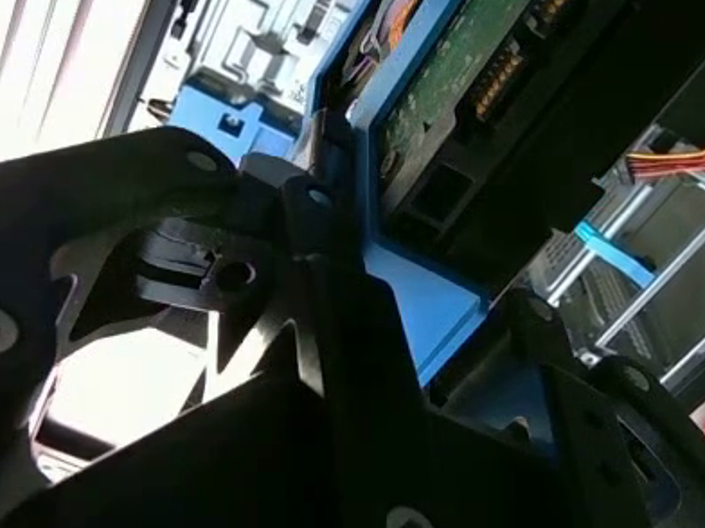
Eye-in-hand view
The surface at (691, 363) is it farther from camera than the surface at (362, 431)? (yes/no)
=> Yes.
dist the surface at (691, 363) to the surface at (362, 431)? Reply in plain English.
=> I'd say 38 centimetres.
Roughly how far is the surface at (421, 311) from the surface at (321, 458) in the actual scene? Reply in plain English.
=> I'd say 6 centimetres.
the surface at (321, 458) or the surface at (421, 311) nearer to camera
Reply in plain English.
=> Pretty sure it's the surface at (321, 458).
